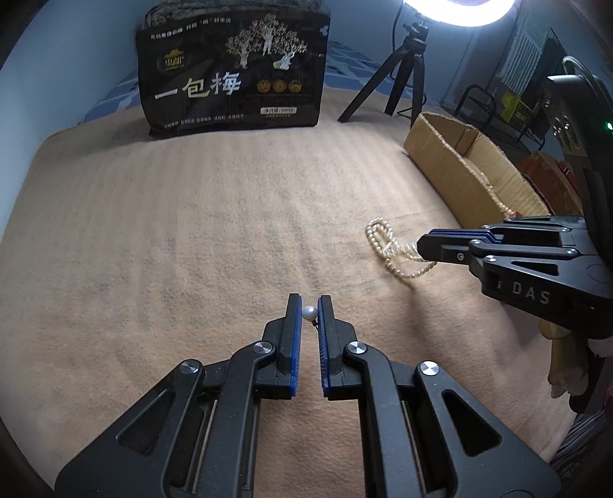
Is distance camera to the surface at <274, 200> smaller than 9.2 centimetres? No
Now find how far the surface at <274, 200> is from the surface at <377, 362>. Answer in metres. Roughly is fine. 0.17 metres
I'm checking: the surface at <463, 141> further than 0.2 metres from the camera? Yes
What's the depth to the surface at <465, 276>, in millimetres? 195 millimetres
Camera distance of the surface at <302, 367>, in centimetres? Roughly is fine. 14 centimetres
